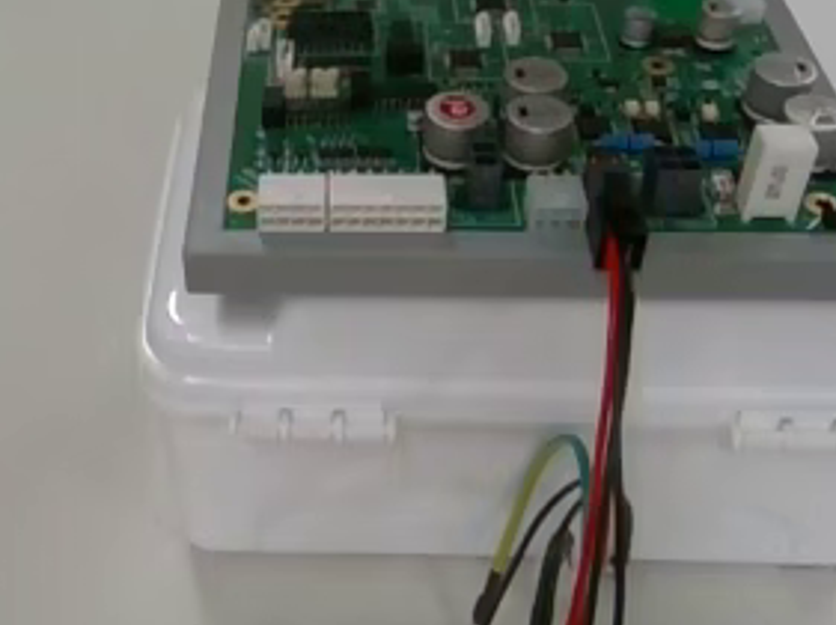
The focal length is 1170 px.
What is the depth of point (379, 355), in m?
0.335
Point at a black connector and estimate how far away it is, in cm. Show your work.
Position in the image: (614, 206)
Endpoints: (587, 217), (644, 217)
Span in the image = 644 − 587 = 57 px
Physical span ≈ 1.4 cm
Distance = focal length × physical span / span in the image = 1170 × 1.4 / 57 = 28.7 cm
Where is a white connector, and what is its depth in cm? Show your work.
Position in the image: (352, 200)
Endpoints: (331, 202), (447, 202)
Span in the image = 447 − 331 = 116 px
Physical span ≈ 3.0 cm
Distance = focal length × physical span / span in the image = 1170 × 3.0 / 116 = 30.3 cm
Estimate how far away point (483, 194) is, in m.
0.314
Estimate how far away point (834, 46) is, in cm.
64.4
